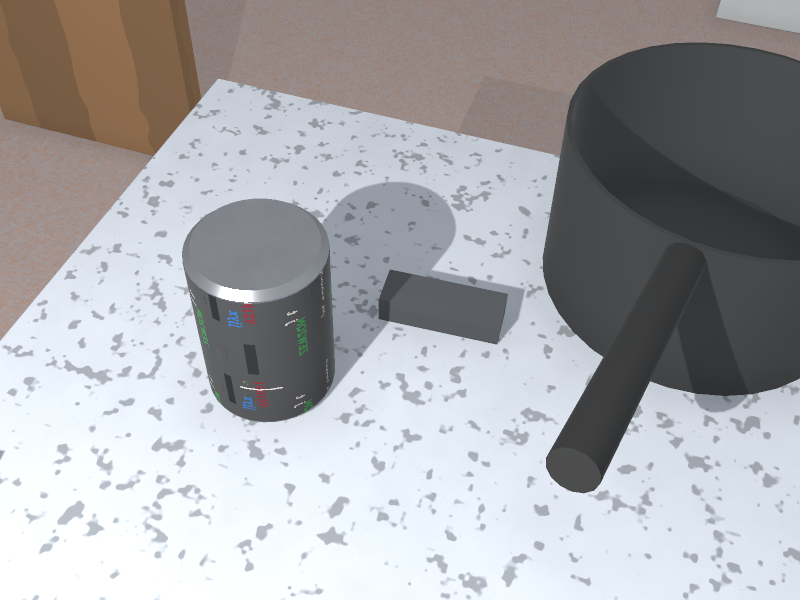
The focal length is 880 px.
### Does the pot at column 695, row 180 appear closer to the camera than the spot at pixel column 532, row 367 in this picture?
no

### Does the block at column 442, row 306 appear closer to the camera than the can at column 263, row 307 in this picture?
no

### Does the spot at pixel column 653, row 293 appear closer to the camera than the spot at pixel column 739, row 354 in this picture?
yes

### Does the spot at pixel column 587, row 295 appear closer to the camera than the spot at pixel column 721, row 156 in this picture?
yes

### Does the spot at pixel column 550, row 126 appear closer to the camera than the spot at pixel column 207, row 256 in this picture?
no

### What distance is there between the pot at column 695, row 180 and the block at column 442, row 306 in cm? Answer in a sentence.
That's roughly 23.5 cm.

